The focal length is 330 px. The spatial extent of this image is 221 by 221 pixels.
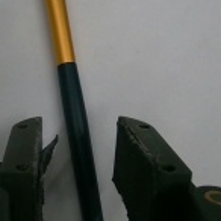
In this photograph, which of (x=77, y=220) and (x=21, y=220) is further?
(x=77, y=220)

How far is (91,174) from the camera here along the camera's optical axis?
0.117m

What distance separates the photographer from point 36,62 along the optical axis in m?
0.126

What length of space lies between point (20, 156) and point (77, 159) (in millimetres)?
43

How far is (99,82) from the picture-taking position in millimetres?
131

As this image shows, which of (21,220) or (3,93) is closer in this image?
(21,220)

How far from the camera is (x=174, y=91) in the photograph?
0.138 metres

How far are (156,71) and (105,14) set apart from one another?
31mm

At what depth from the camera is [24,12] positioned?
5.09 inches

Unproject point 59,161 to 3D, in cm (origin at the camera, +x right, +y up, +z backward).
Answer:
(-1.9, -1.9, -12.0)

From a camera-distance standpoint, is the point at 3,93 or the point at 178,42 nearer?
the point at 3,93

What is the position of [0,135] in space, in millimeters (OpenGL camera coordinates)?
(-41, -9, -117)

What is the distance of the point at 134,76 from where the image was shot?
13.5 centimetres

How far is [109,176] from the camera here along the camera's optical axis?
0.124 meters

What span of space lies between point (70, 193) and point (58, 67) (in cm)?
4.7

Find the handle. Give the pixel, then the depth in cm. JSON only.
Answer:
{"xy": [64, 26], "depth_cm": 12.4}

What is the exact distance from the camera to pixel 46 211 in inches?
4.55

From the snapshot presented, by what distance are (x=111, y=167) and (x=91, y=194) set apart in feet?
0.048
